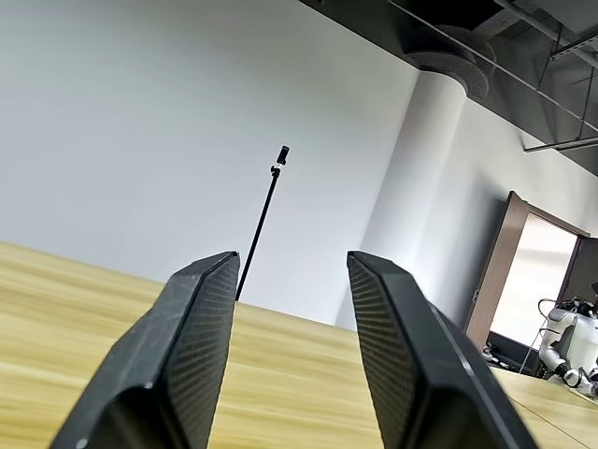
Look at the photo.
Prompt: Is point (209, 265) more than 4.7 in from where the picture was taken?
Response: nope

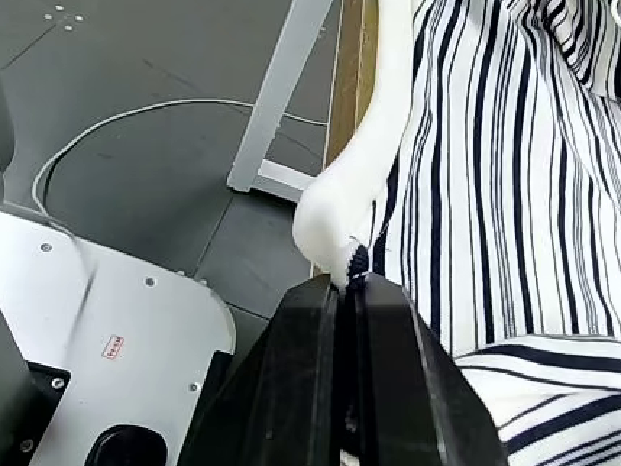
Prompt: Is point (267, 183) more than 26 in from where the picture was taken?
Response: yep

